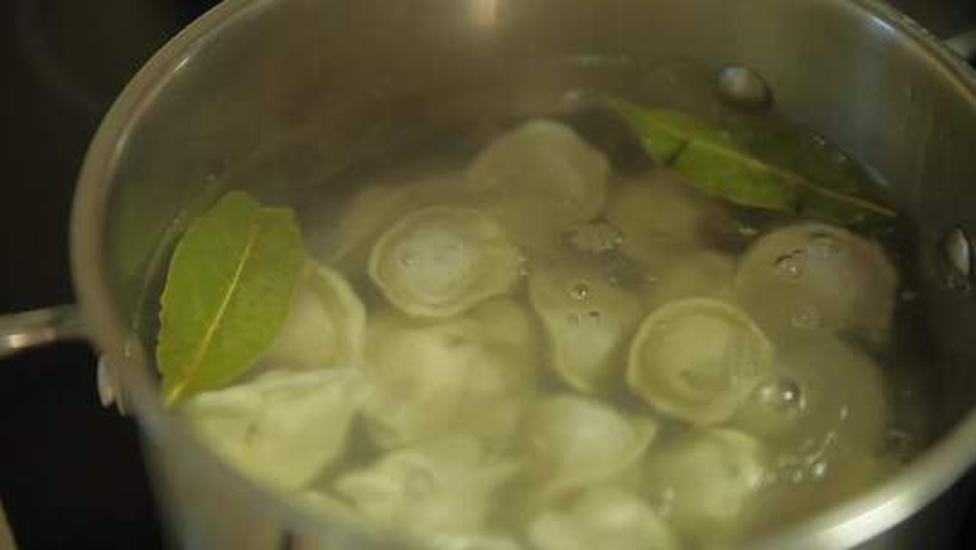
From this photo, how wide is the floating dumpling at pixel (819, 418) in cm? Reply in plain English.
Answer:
Somewhere near 3.8 centimetres.
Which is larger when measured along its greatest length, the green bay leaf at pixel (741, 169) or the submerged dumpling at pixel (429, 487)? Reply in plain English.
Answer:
The green bay leaf is the bigger object.
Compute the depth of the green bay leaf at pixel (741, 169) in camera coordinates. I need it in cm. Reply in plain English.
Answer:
Looks like 50.2 centimetres.
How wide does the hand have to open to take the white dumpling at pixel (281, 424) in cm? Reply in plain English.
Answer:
Maybe 3.4 centimetres.
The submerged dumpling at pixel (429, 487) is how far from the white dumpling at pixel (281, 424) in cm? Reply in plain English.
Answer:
~3.6 centimetres
